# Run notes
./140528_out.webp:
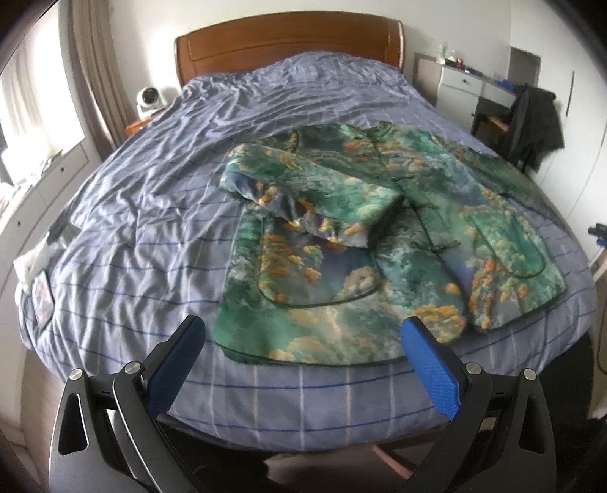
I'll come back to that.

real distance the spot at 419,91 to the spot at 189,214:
86.9 inches.
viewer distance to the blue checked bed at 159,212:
15.8 inches.
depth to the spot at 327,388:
8.5 inches.
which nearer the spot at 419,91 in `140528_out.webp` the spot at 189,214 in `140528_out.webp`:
The spot at 189,214 in `140528_out.webp`.
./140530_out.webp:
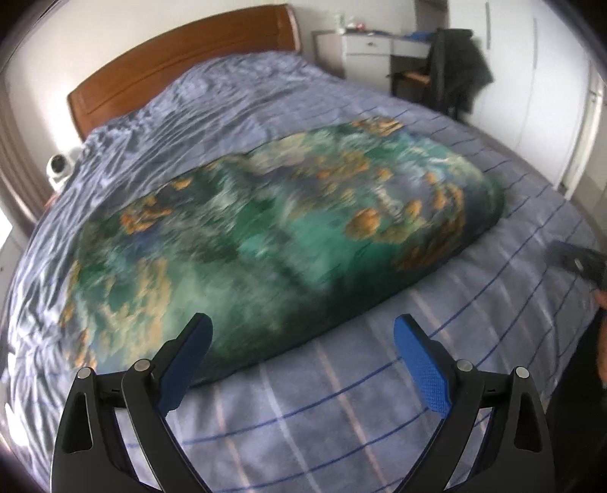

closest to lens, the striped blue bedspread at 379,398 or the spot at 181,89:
The striped blue bedspread at 379,398.
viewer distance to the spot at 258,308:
5.9 inches.
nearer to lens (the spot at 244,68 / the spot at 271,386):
The spot at 271,386.
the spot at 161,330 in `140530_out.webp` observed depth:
5.7 inches.
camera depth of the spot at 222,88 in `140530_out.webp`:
38.2 inches.
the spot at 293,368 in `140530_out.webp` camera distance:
5.9 inches.
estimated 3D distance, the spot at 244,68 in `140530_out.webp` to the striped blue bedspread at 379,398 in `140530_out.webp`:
57.8 inches.
